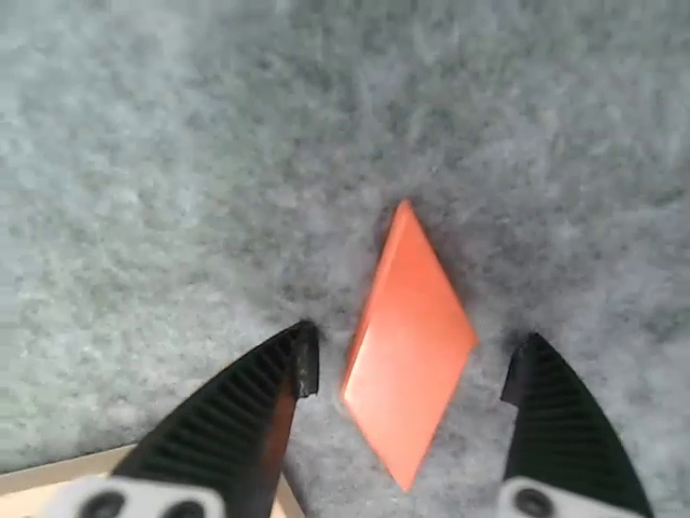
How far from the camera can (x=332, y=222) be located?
105 mm

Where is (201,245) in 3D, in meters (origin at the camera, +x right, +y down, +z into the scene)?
(-0.035, -0.003, 0.109)

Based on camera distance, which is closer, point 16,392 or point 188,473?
point 188,473

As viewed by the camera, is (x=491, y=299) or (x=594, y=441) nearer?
(x=594, y=441)

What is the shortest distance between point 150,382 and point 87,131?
0.208 ft

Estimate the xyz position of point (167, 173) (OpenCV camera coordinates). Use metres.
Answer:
(-0.040, -0.018, 0.103)

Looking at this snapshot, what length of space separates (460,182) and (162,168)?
63 mm

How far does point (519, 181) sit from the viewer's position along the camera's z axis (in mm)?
100

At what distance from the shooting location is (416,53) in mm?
91

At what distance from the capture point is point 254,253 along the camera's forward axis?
0.109 m

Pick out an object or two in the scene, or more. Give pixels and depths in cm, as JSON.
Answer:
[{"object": "orange parallelogram", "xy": [410, 340], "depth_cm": 10.5}]

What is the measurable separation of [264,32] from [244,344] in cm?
7.0

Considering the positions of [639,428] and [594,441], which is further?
[639,428]

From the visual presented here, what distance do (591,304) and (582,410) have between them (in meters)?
0.028

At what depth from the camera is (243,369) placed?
10.3cm

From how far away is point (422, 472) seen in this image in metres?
0.133

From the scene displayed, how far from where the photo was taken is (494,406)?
123 mm

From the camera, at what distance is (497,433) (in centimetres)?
12.6
